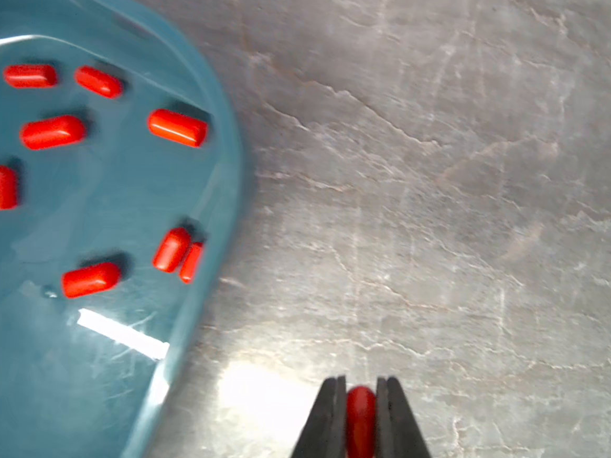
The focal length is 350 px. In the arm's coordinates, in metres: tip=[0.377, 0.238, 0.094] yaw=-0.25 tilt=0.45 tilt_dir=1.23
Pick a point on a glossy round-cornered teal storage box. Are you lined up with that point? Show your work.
Glossy round-cornered teal storage box: pixel (14, 385)
Going straight down, the gripper lands at: (357, 403)
Error right in the image ≈ -0.160 m
Error up in the image ≈ -0.034 m (as if seen from straight overhead; perspective puts the point's pixel above the landing spot)
Image right, in the arm's axes = (cos(yaw), sin(yaw)) = (cos(-0.25), sin(-0.25)) = (0.969, -0.247)
Image up, in the arm's axes = (-sin(yaw), cos(yaw)) = (0.247, 0.969)
Move = error right * image right + error up * image up = -0.160 * (0.969, -0.247) + (-0.034) * (0.247, 0.969) = (-0.163, 0.007) m
Target = tip + move = (0.377, 0.238) + (-0.163, 0.007) = (0.214, 0.245) m
Distance to move = sqrt((-0.163)^2 + 0.007^2) = 0.163 m
Lined up (within 0.02 m)? 0.163 >= 0.02, so no
